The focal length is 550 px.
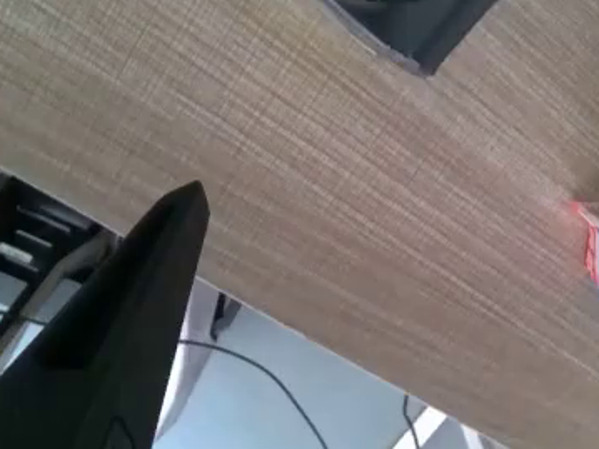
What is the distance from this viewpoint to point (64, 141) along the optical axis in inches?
9.49

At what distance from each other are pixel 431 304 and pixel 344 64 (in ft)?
0.395

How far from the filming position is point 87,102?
0.235 meters

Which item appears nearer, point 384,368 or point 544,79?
point 544,79

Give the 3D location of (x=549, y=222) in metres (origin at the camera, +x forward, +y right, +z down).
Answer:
(0.243, 0.118, -0.001)

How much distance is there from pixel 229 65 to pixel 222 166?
42mm

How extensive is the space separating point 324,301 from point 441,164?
0.280ft

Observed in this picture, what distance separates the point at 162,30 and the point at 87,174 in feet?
0.227

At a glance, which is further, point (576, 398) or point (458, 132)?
point (576, 398)

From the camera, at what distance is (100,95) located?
234 millimetres

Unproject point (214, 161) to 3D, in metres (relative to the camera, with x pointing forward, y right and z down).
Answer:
(0.241, -0.035, -0.027)

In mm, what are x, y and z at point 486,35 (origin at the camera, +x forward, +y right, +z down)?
(217, 78, -78)

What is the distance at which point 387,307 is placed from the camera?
262 millimetres

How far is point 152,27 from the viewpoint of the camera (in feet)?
0.733

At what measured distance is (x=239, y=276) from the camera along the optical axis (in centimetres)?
25.9

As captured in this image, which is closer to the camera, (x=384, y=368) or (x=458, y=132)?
(x=458, y=132)

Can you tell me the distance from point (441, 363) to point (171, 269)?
20.3 cm

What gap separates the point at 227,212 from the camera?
249 mm

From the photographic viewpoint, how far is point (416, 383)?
0.908 ft

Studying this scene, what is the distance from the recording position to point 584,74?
0.718ft
